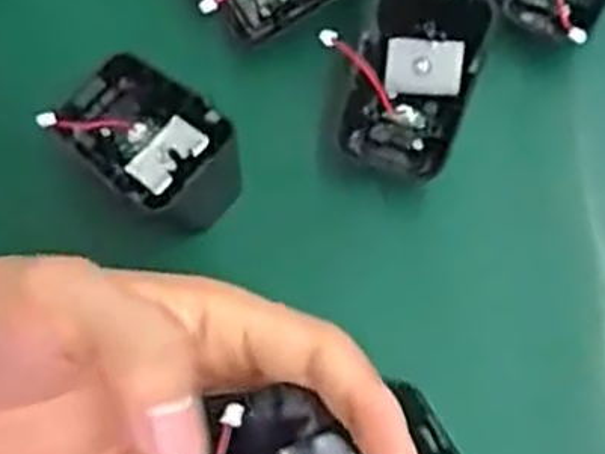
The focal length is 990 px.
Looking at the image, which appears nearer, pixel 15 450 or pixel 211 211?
pixel 15 450

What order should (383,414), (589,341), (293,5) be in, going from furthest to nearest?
1. (293,5)
2. (589,341)
3. (383,414)

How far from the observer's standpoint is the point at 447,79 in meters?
0.370

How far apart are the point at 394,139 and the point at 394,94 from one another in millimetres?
17

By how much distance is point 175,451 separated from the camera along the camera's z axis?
0.234 meters

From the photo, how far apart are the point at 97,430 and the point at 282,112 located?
6.06 inches

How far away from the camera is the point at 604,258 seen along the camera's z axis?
0.354 meters

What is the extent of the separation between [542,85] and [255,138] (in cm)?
11.5

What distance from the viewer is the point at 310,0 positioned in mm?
379

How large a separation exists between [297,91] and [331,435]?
0.151 metres

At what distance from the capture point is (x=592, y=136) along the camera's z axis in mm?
361

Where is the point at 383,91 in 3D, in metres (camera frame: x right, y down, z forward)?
(0.030, -0.050, 0.360)

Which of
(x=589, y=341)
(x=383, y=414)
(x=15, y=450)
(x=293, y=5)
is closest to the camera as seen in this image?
(x=383, y=414)

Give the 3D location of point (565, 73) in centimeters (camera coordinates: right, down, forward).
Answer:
(9.8, -5.7, 36.3)

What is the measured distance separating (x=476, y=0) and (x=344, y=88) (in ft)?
0.184

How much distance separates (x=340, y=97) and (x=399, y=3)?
0.130 ft

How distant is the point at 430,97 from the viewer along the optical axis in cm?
36.4

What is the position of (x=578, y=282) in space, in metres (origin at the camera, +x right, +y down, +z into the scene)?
(0.100, 0.020, 0.354)

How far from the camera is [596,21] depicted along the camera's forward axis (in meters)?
0.360

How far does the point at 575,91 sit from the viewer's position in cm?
36.2

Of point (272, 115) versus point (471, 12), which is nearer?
point (471, 12)

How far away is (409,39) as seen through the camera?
364 mm

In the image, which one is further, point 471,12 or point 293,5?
point 293,5
